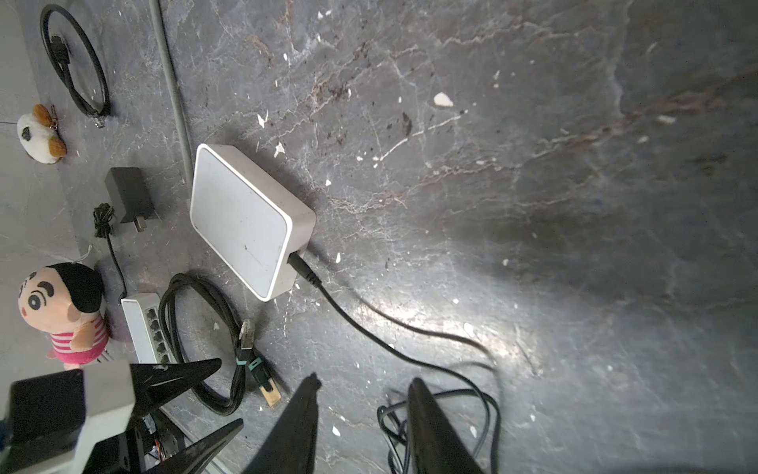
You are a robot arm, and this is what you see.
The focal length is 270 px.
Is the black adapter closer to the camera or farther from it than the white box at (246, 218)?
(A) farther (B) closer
A
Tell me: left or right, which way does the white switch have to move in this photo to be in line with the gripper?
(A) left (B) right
B
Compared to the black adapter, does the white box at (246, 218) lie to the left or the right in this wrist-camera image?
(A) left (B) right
B
